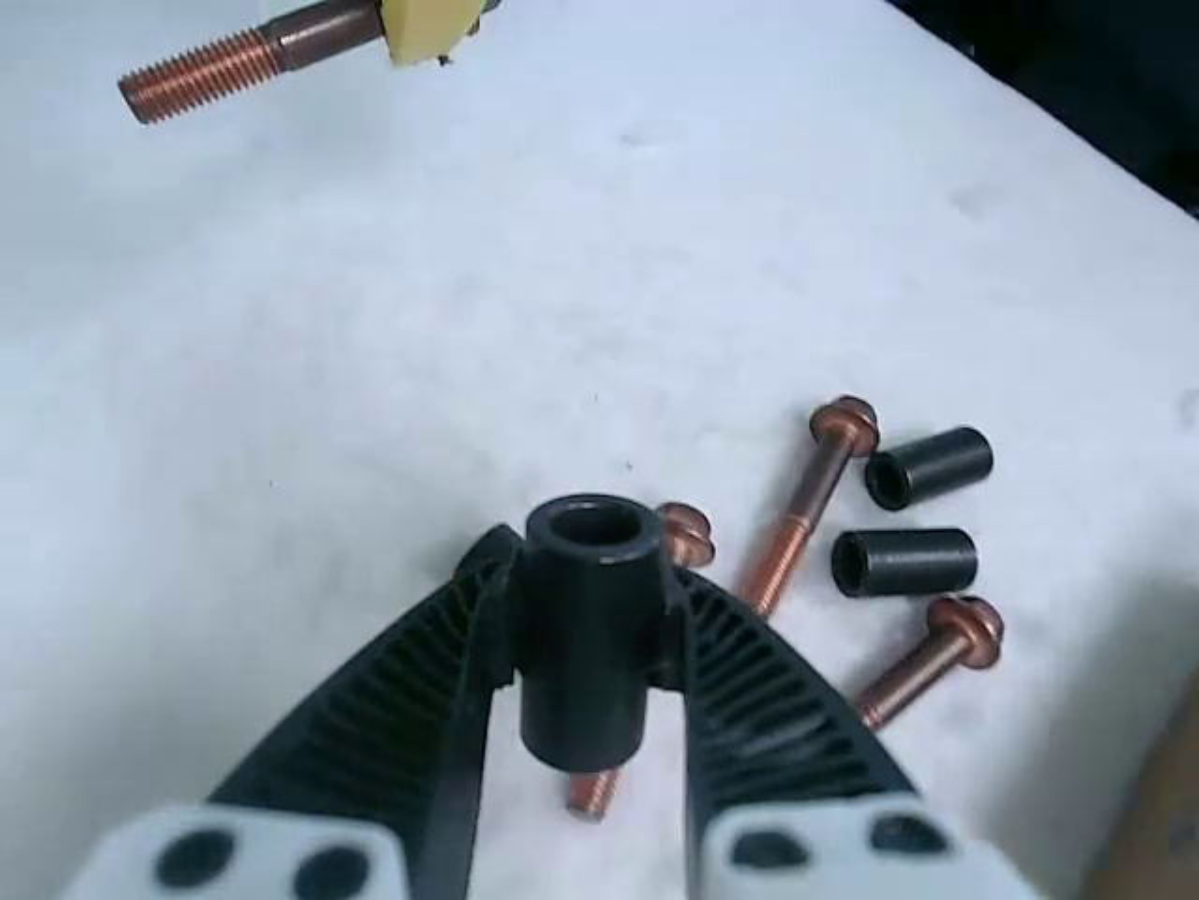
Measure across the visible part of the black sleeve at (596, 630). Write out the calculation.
True size ≈ 4.2 cm
Endpoints: (596, 495), (596, 771)
Apparent size = 771 − 495 = 276 px
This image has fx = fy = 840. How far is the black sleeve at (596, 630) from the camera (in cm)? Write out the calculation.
Distance from the camera = focal length × true size ÷ apparent size = 840 × 4.2 ÷ 276 = 12.8 cm
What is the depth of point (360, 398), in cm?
22.7
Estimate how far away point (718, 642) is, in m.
0.111
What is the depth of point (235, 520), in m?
0.200
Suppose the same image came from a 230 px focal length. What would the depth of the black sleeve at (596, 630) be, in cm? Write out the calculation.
Distance from the camera = focal length × true size ÷ apparent size = 230 × 4.2 ÷ 276 = 3.5 cm
